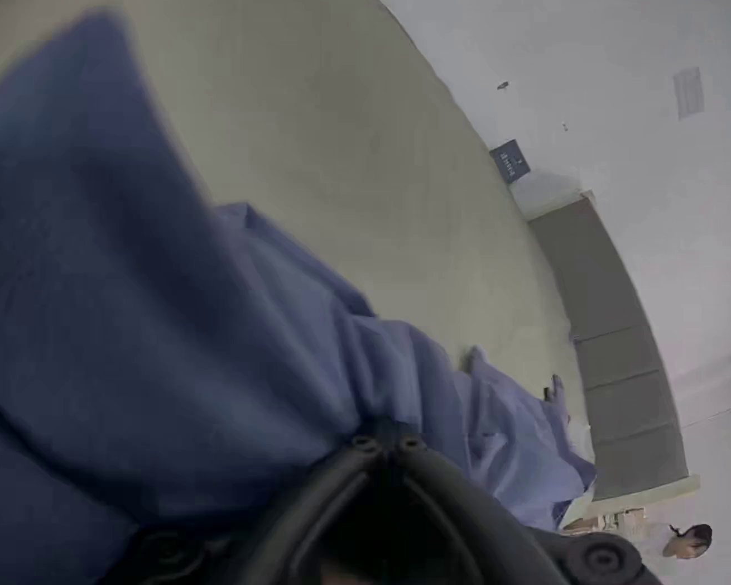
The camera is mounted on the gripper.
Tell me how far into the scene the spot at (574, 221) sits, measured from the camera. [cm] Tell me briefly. The range from the camera to the spot at (574, 221) is 107.5 centimeters.
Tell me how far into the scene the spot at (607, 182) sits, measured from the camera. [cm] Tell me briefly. The range from the camera to the spot at (607, 182) is 108.8 centimeters.
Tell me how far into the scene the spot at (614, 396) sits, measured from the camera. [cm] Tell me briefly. The range from the camera to the spot at (614, 396) is 68.0 centimeters.
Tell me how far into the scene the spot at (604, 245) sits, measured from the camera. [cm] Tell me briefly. The range from the camera to the spot at (604, 245) is 94.0 centimeters.
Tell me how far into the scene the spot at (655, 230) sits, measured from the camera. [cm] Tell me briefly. The range from the camera to the spot at (655, 230) is 122.0 centimeters.
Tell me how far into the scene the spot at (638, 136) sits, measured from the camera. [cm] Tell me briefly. The range from the camera to the spot at (638, 136) is 87.3 centimeters.
